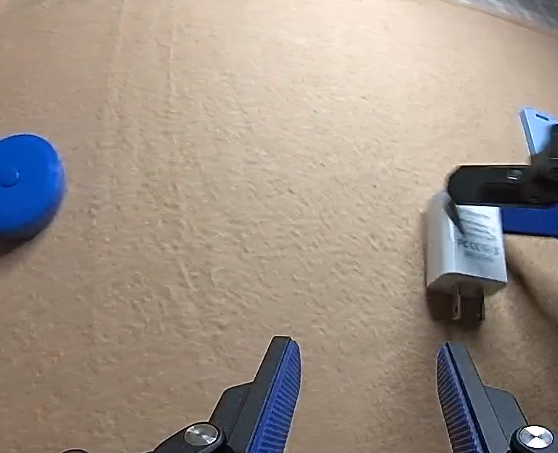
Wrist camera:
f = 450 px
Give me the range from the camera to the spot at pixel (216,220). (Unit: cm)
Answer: 19.8
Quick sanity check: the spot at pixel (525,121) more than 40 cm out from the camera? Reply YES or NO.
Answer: NO
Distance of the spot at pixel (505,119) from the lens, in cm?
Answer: 27.4
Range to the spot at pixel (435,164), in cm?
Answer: 23.9
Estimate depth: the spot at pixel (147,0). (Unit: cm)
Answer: 25.8
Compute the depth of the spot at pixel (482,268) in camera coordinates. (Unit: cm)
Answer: 18.4
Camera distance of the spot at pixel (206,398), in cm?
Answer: 16.3
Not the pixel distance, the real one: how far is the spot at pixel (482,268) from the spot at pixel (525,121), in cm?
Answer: 15.4
